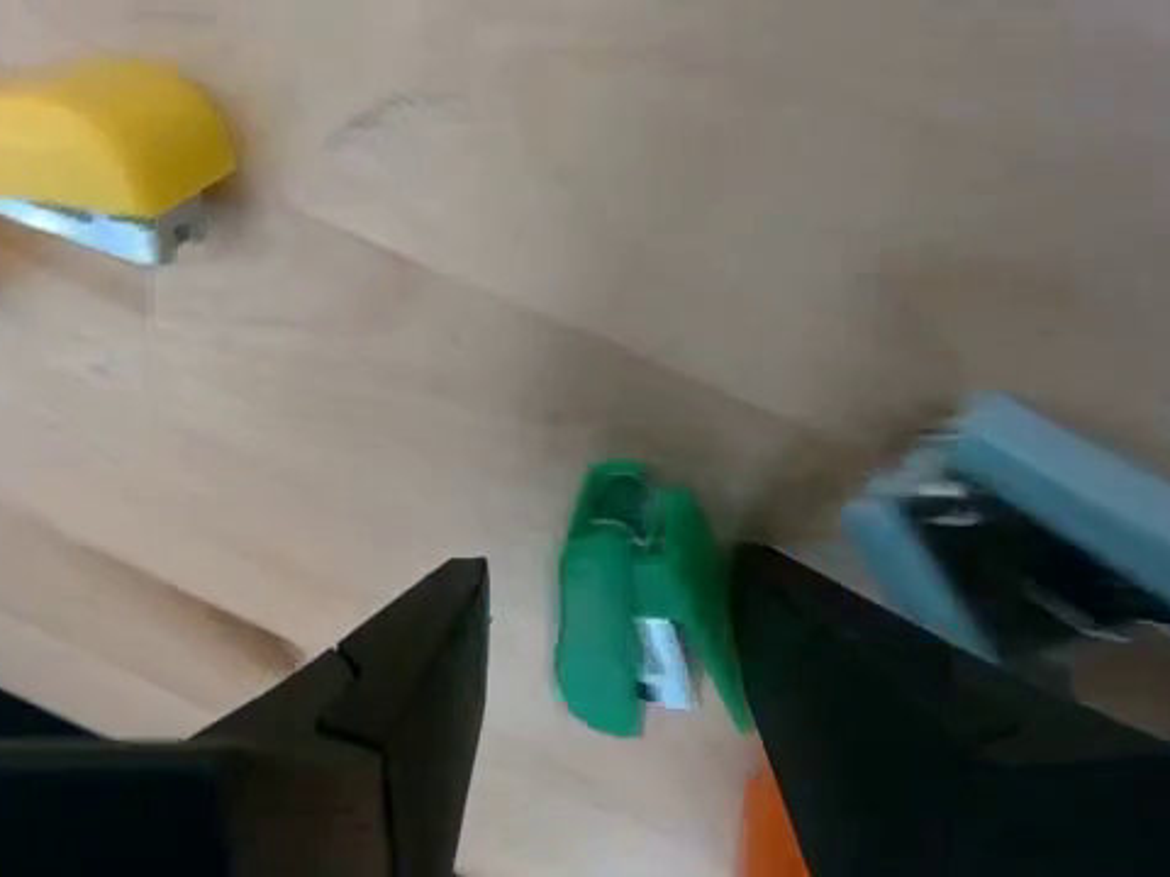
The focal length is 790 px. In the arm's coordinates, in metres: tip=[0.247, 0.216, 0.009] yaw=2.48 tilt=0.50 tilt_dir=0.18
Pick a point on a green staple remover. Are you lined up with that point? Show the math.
Green staple remover: pixel (632, 629)
Where the gripper would land: (607, 579)
Error right in the image ≈ 0.006 m
Error up in the image ≈ 0.001 m
Image right, in the arm's axes = (cos(yaw), sin(yaw)) = (cos(2.48), sin(2.48)) = (-0.789, 0.614)
Image up, in the arm's axes = (-sin(yaw), cos(yaw)) = (-0.614, -0.789)
Move = error right * image right + error up * image up = 0.006 * (-0.789, 0.614) + 0.001 * (-0.614, -0.789) = (-0.005, 0.003) m
Goal = tip + move = (0.247, 0.216) + (-0.005, 0.003) = (0.242, 0.219) m
Distance to move = sqrt((-0.005)^2 + 0.003^2) = 0.006 m
Lined up (within 0.02 m)? 0.006 < 0.02, so yes
